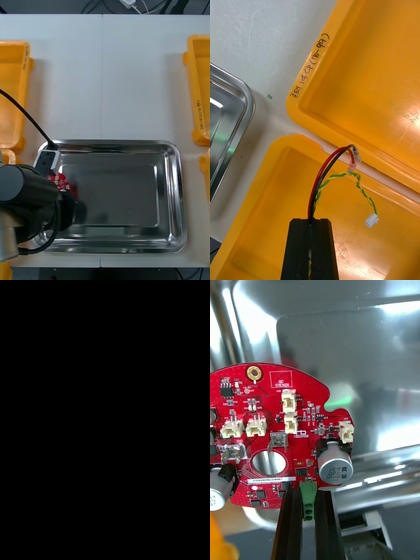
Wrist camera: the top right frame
Operator: I'd like to know the width of the white plug located at x=371, y=221. (in cm)
Robot: Around 1.6cm.
Operator: What's the real length of the white plug located at x=371, y=221, longest dimension (cm)?
Robot: Around 2.6cm.
Operator: Estimate the camera's range to the white plug located at x=371, y=221. (in cm)
Robot: Around 28.4cm.
